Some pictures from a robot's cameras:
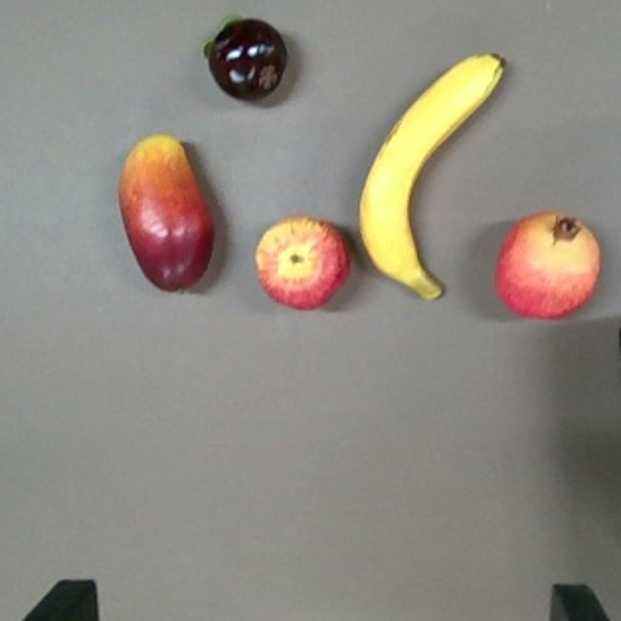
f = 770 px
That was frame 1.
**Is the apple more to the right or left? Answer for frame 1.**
right

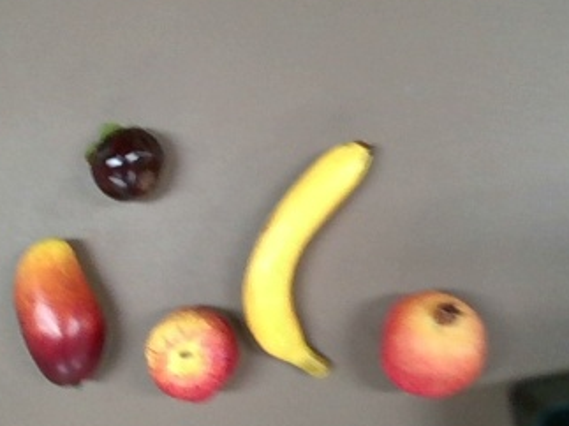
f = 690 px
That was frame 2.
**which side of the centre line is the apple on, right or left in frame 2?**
left

